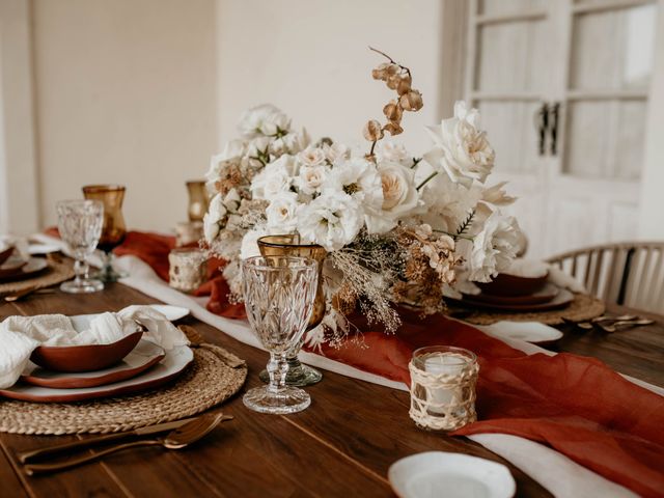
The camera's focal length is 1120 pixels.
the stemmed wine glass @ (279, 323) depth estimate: 122 centimeters.
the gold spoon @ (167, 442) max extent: 22 centimeters.
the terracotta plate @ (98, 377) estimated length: 16 centimeters.
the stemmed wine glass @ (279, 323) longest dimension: 17 centimeters.
